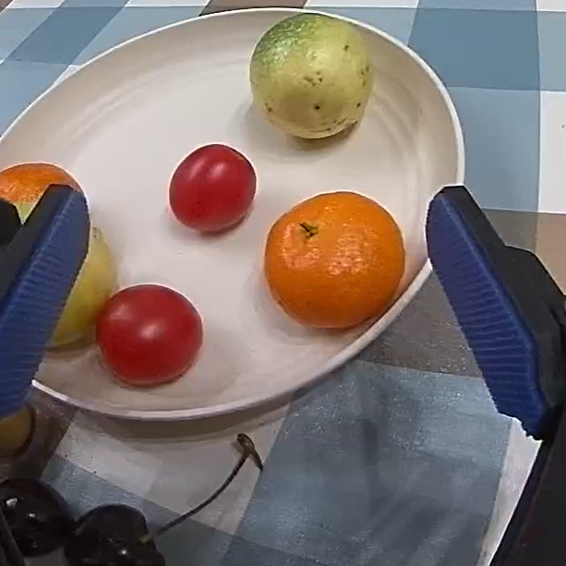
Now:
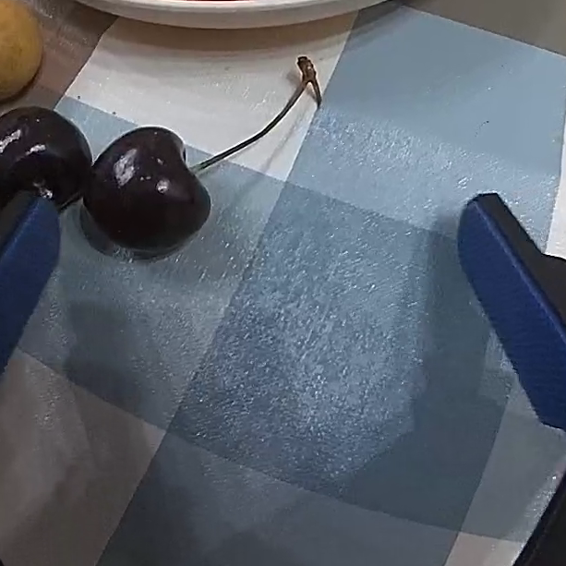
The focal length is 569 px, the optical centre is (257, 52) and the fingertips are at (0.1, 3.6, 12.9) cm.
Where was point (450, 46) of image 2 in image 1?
[391, 399]
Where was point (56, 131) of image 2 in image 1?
[40, 503]
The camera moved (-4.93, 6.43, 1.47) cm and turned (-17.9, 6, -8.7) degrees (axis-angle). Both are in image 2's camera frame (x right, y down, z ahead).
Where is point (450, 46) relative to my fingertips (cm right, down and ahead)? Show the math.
Same point in image 1: (391, 399)
Lens distortion: noticeable, but triangulation still works here
Without the rotation = (391, 399) rotated by (17.9, -6, 8.7) degrees = (283, 195)
Shift in x = 283 - 450 = -167 px
Pixels from centre = 283 - 257 = 26 px
Depth = (focal length · move right - pixels from centre · move ahead) / shift = (569 · (-4.93) - 26 · 1.47) / (-167) = (-2805.17 - 38.22) / (-167) = -2843.39 / (-167) = 17.0 cm
Right of the camera ≈ 6.0 cm
Down from the camera ≈ -0.2 cm
Offset = (right, down, depth) - fingertips = (6.0, -0.2, 17.0) - (0.1, 3.6, 12.9) = (5.9, -3.8, 4.1) cm
Between the fingers? no
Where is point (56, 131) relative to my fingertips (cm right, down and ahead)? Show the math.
Same point in image 1: (40, 503)
Lens distortion: too large to triangulate
Depth ≈ 13.7 cm
Right of the camera ≈ -5.1 cm
Down from the camera ≈ 2.0 cm
Offset = (right, down, depth) - fingertips = (-5.1, 2.0, 13.7) - (0.1, 3.6, 12.9) = (-5.2, -1.6, 0.8) cm
Between the fingers? no
